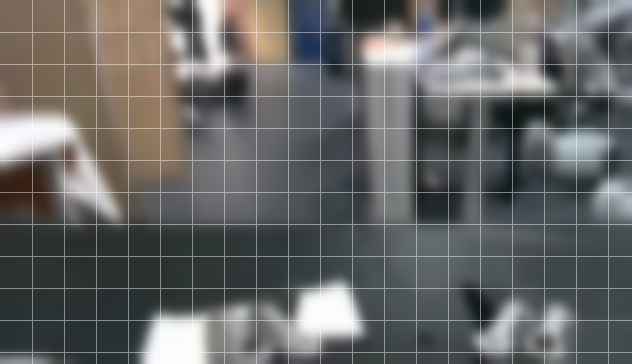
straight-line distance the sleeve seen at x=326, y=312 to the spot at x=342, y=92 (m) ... 5.0
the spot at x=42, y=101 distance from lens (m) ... 2.2
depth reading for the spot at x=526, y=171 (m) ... 2.6
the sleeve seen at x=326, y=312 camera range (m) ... 0.4
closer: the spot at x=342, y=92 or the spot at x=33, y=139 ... spot at x=33, y=139
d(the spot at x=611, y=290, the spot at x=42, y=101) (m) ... 2.4
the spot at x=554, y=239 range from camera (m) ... 0.4
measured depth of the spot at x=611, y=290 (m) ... 0.4
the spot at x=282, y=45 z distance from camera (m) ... 7.2
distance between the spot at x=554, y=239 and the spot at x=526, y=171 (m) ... 2.4
